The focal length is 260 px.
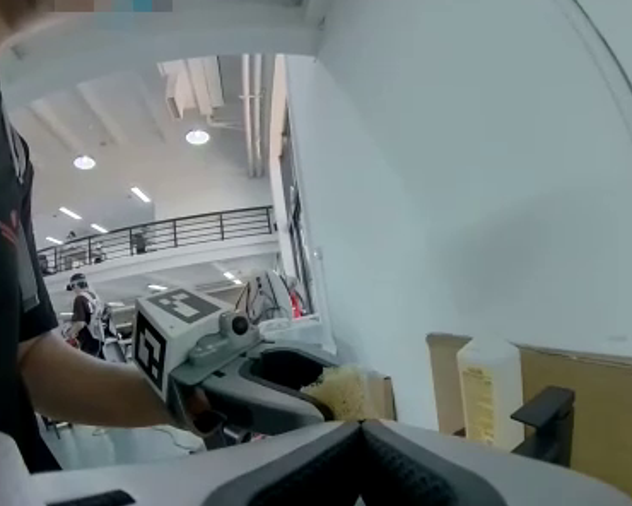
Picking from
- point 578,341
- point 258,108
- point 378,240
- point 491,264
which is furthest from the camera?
point 258,108

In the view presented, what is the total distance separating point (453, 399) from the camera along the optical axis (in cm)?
55.3

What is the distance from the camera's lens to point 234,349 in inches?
8.88

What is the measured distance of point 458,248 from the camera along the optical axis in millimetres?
549

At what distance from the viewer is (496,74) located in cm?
38.5

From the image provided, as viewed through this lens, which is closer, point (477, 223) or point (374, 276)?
point (477, 223)

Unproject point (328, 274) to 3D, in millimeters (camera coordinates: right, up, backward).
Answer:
(90, -152, -1860)

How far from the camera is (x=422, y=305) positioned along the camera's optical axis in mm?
713

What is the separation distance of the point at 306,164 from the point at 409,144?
160.1cm

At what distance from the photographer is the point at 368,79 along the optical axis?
94.6cm

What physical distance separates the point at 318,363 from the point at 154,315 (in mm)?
145

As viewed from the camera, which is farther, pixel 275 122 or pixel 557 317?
pixel 275 122

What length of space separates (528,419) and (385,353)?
86.0 cm

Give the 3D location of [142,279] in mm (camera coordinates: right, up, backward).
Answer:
(-4109, -498, -5710)

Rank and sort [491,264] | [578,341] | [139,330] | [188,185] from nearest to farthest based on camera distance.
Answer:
[139,330], [578,341], [491,264], [188,185]

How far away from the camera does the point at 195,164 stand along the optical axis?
6074mm

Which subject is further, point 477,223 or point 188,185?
point 188,185

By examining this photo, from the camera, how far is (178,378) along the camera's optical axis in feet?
0.588

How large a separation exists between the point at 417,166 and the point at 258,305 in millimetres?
1372

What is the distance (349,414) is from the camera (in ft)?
0.488

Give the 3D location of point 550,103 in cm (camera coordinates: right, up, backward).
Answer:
(35.5, 26.2, -28.7)

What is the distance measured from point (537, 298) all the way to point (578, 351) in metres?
0.117

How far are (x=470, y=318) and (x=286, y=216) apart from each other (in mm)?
5695
